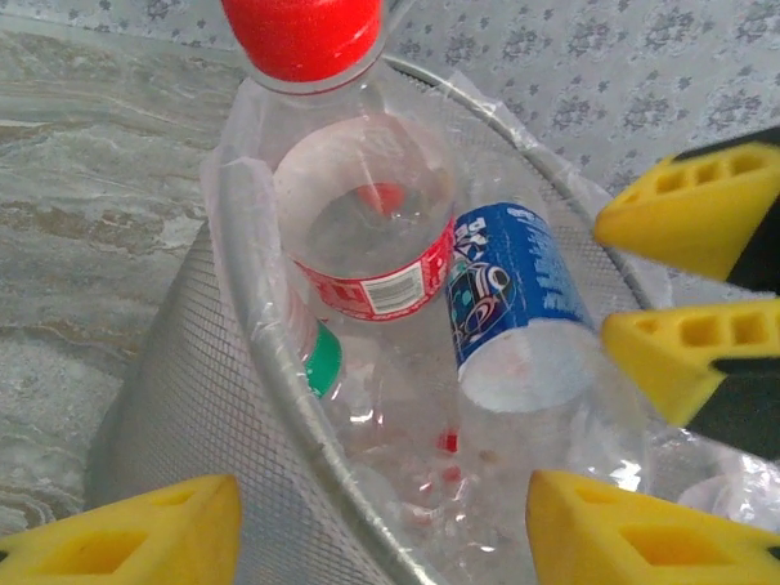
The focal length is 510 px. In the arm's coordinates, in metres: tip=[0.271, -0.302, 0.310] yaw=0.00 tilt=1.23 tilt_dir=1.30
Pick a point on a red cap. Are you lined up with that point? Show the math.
Red cap: pixel (295, 39)
Spot straight below the gripper: (324, 525)
Error right in the image ≈ -0.046 m
Error up in the image ≈ 0.061 m
Image right, in the arm's axes = (cos(yaw), sin(yaw)) = (cos(0.00), sin(0.00)) = (1.000, 0.000)
Image up, in the arm's axes = (-sin(yaw), cos(yaw)) = (0.000, 1.000)
Move = error right · image right + error up · image up = -0.046 · (1.000, 0.000) + 0.061 · (0.000, 1.000) = (-0.046, 0.061) m
Goal = tip + move = (0.271, -0.302) + (-0.046, 0.061) = (0.225, -0.241) m
Length of the move = √((-0.046)² + 0.061²) = 0.076 m
Lined up (within 0.02 m)? 0.076 ≥ 0.02, so no
